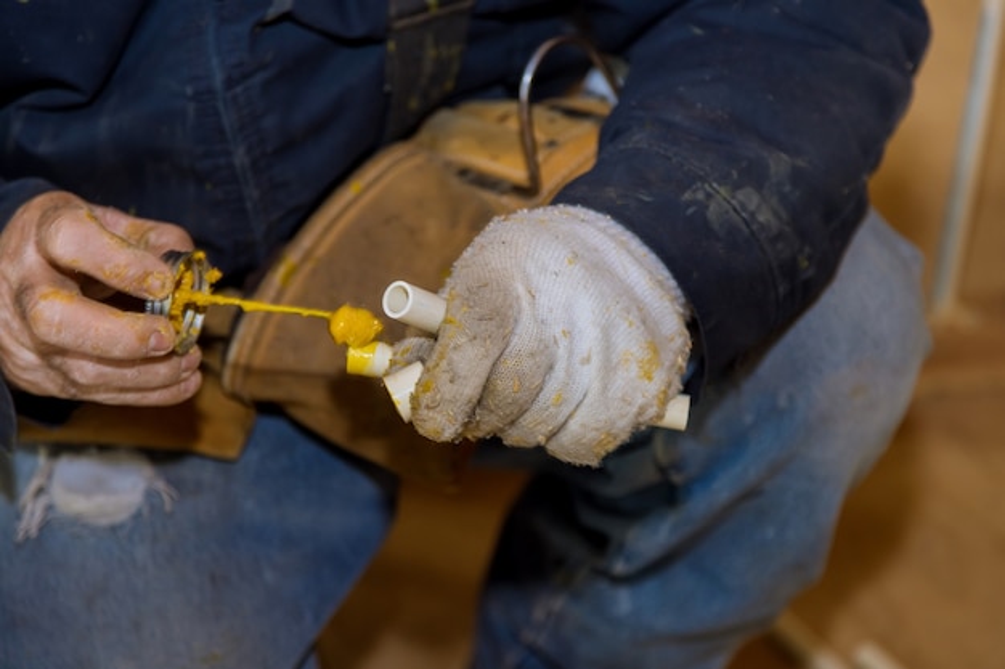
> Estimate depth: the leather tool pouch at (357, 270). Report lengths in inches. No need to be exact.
33 inches
